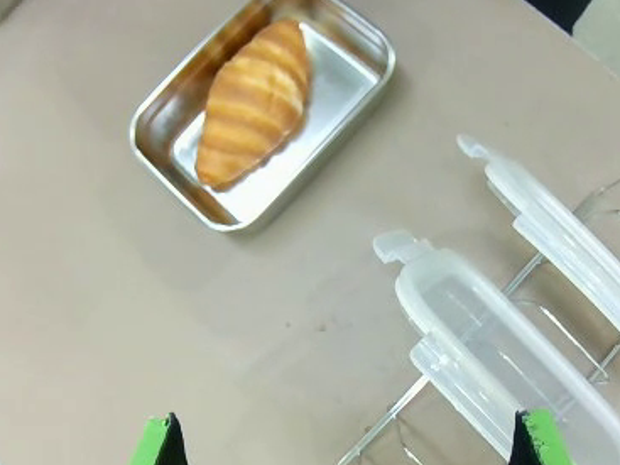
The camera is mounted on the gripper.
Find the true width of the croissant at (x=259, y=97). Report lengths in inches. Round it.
Maybe 3 in.
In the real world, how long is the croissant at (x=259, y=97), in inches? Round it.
It's about 5 in long.
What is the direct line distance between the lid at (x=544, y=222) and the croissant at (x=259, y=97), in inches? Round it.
The distance is about 9 in.
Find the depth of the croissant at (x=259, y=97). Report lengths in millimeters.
Roughly 439 mm.
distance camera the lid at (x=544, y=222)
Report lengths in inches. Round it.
It's roughly 11 in from the lens.
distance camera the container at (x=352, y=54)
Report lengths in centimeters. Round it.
47 cm from the camera.
